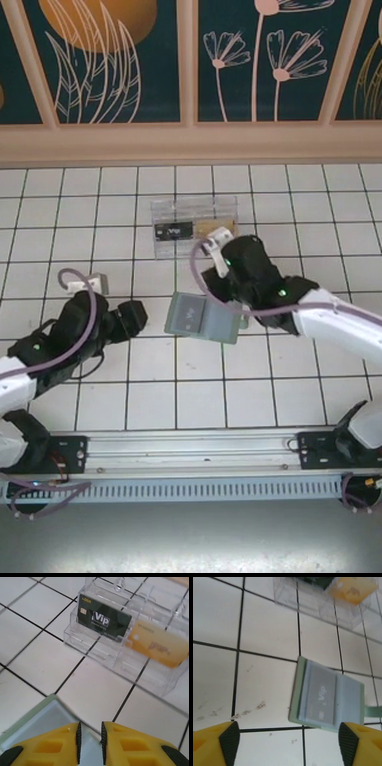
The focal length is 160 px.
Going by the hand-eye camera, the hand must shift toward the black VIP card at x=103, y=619 up.
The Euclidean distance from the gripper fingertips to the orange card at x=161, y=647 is 18.9 centimeters.
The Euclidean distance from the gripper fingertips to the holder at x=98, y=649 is 20.7 centimeters.
